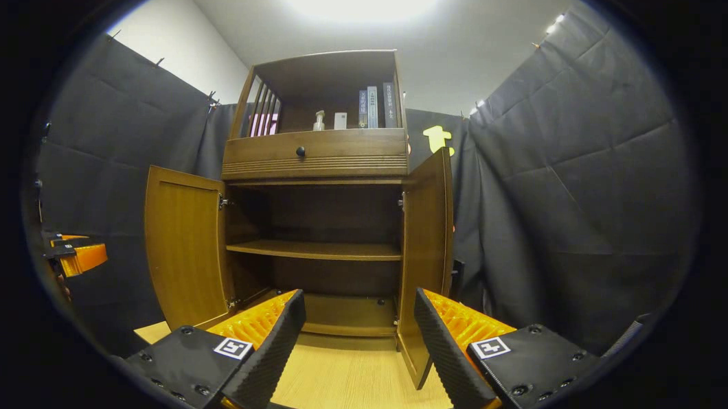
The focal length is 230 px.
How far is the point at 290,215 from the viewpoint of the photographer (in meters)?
0.943

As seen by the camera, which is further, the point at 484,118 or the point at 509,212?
the point at 484,118

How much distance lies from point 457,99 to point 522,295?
1773 millimetres

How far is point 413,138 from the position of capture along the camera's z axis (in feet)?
4.783

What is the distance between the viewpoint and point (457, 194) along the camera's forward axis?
54.29 inches

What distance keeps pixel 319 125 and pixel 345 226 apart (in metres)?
0.485

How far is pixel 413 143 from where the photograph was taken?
1446 millimetres

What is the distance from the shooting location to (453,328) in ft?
0.295

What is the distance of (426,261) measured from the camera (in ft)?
1.198

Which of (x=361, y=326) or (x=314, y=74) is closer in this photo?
(x=361, y=326)

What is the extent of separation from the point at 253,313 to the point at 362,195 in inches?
33.04

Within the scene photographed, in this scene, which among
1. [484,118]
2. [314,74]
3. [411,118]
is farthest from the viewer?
[411,118]

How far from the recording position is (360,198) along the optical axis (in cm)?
93.2

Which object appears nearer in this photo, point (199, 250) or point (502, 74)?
point (199, 250)

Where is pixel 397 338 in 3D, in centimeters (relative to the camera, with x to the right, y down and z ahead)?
(9.9, 45.0, 53.8)

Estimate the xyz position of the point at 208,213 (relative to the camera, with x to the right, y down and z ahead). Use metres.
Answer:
(-0.439, 0.030, 0.515)

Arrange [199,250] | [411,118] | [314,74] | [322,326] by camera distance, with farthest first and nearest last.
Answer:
[411,118], [314,74], [322,326], [199,250]

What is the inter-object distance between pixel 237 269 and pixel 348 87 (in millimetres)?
950

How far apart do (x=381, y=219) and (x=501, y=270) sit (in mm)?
731

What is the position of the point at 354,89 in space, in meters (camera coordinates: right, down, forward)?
(-0.040, -0.590, 0.879)

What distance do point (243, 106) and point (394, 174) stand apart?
2.005ft

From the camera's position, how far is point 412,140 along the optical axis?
145.2cm

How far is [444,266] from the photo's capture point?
278mm
